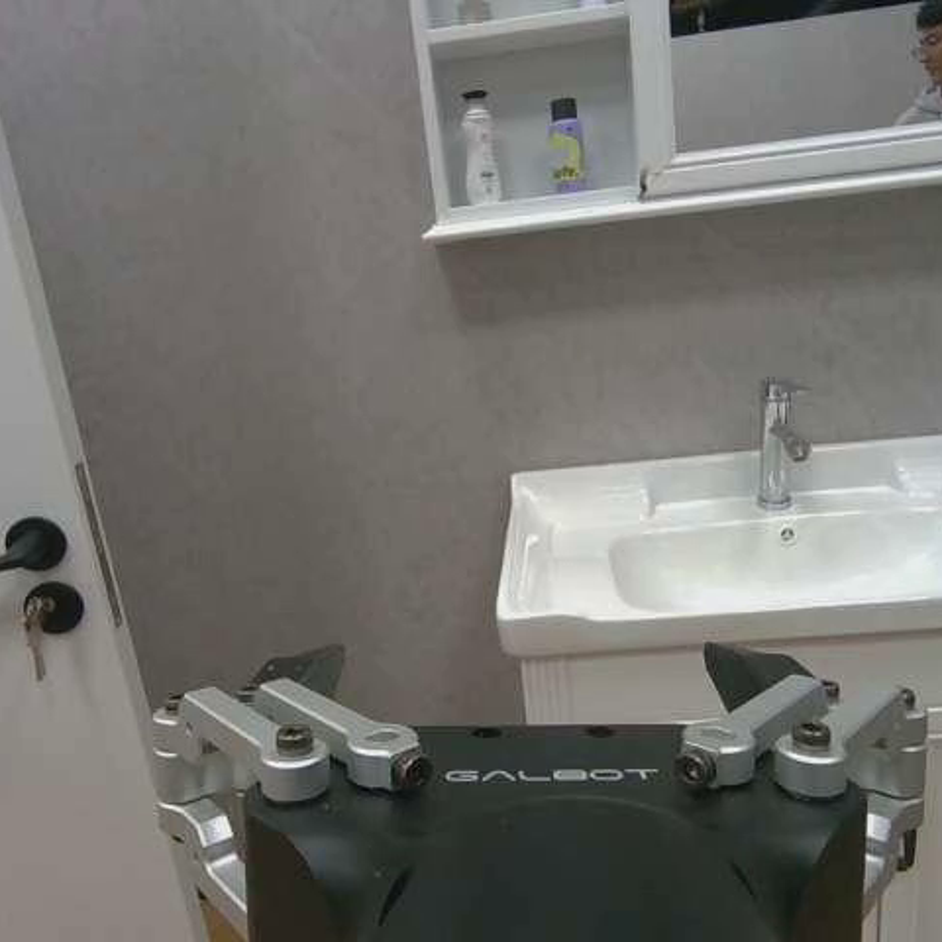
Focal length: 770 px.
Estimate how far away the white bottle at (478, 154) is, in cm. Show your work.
Physical size ~ 14.6 cm
Edge pixels: (471, 91), (485, 202)
Apparent size = sqrt((485 - 471)**2 + (202 - 91)**2) = 112 px
Distance = focal length * physical size / apparent size = 770 * 14.6 / 112 = 100.4 cm
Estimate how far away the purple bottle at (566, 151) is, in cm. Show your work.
Physical size ~ 11.8 cm
Edge pixels: (561, 98), (571, 190)
Apparent size = sqrt((571 - 561)**2 + (190 - 98)**2) = 93 px
Distance = focal length * physical size / apparent size = 770 * 11.8 / 93 = 97.7 cm
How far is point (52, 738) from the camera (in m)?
0.738
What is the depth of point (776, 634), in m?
0.772
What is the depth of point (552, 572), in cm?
100.4
